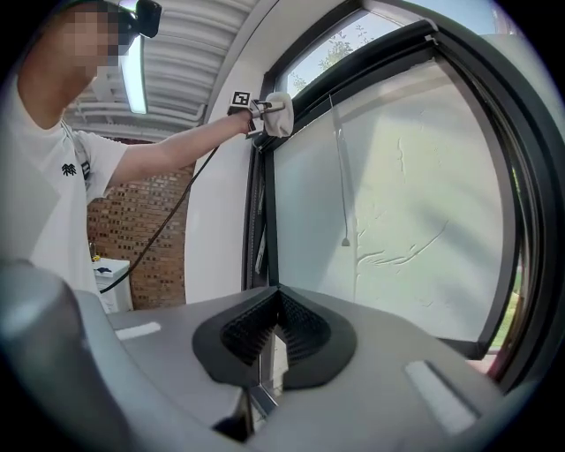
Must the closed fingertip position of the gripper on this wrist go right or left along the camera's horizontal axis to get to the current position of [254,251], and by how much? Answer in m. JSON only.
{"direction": "left", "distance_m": 0.116}

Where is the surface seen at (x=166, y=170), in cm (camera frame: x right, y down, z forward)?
(-33.8, -14.8, 30.8)

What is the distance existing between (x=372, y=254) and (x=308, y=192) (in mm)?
310

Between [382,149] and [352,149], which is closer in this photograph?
[382,149]

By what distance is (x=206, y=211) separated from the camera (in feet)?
1.803

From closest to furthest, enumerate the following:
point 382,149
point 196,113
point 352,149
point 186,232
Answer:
1. point 382,149
2. point 352,149
3. point 186,232
4. point 196,113

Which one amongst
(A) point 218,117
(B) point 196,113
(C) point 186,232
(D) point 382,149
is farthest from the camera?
(B) point 196,113

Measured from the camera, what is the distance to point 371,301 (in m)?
0.302

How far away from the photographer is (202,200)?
544 mm

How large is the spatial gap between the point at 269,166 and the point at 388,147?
53.3 centimetres

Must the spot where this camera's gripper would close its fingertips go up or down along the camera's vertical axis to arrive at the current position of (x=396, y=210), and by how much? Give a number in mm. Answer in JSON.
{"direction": "up", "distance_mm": 79}

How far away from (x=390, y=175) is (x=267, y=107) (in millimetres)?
447

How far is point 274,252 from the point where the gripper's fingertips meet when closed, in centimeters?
54.9

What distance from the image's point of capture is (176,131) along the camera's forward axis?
1.419 meters

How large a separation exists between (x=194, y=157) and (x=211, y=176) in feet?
0.795

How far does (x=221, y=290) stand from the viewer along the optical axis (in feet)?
1.817

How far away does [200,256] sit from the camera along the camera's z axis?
1.710 ft

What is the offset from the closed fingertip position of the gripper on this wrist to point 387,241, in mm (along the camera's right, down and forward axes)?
(278, -1, 181)

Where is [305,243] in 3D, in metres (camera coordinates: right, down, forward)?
(0.093, 0.087, 0.514)

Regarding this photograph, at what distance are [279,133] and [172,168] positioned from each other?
0.383m

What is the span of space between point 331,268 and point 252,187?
50.5cm

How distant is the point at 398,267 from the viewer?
259 millimetres

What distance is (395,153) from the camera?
26.1 cm

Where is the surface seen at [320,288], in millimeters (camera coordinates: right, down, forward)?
(143, 243, 442)

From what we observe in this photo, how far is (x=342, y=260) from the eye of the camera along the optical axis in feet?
1.264

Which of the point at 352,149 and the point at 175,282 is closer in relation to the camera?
the point at 352,149

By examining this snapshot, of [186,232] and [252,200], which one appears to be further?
[252,200]
